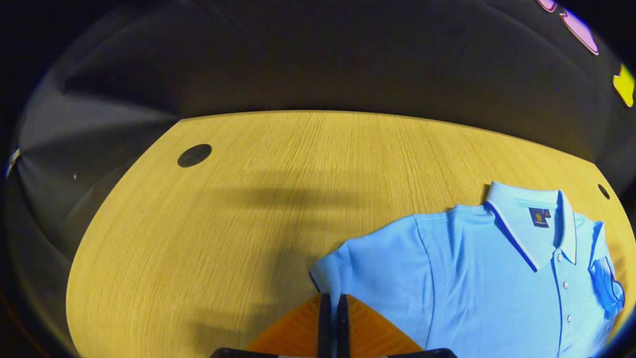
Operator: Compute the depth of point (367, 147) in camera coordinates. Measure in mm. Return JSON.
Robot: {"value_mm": 274}
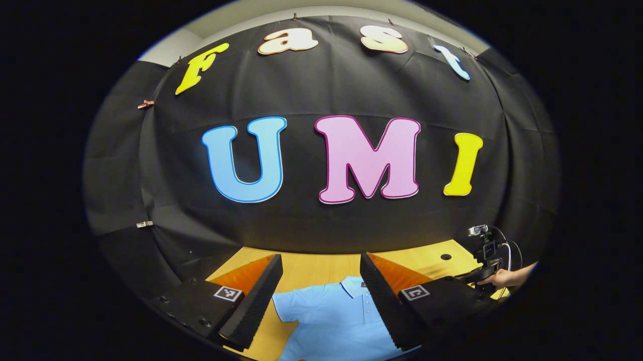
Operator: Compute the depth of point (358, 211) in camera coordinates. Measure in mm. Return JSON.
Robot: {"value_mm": 541}
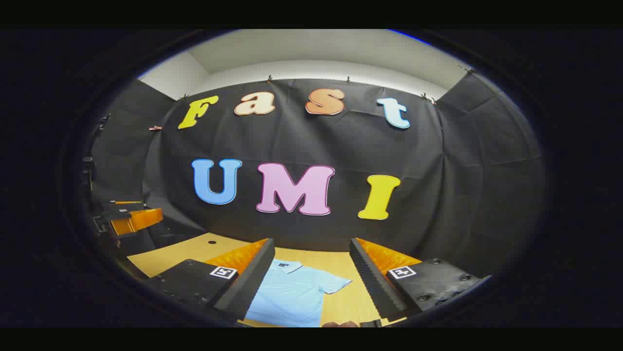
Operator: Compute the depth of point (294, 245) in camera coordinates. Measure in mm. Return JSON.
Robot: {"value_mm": 820}
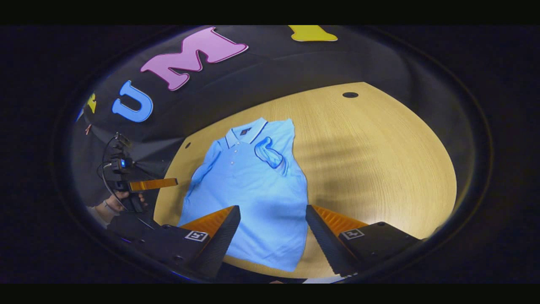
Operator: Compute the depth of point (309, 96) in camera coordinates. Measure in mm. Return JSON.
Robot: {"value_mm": 478}
